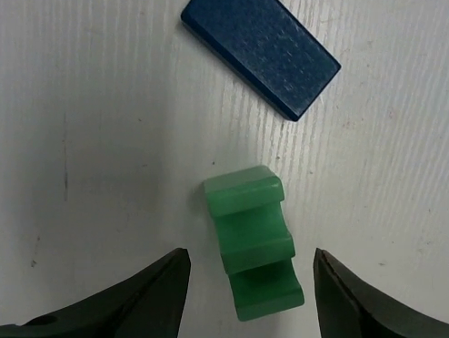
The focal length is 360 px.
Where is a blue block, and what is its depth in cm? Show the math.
Position in the image: (261, 50)
Endpoints: (234, 71), (288, 11)
Size in pixels = √((288 − 234)² + (71 − 11)²) = 81 px
Physical size ≈ 3.0 cm
Distance = focal length × physical size / size in pixels = 360 × 3.0 / 81 = 13.3 cm
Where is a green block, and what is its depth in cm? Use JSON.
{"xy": [247, 221], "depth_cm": 14.5}
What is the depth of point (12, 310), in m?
0.17
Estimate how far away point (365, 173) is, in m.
0.17
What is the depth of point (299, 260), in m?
0.18
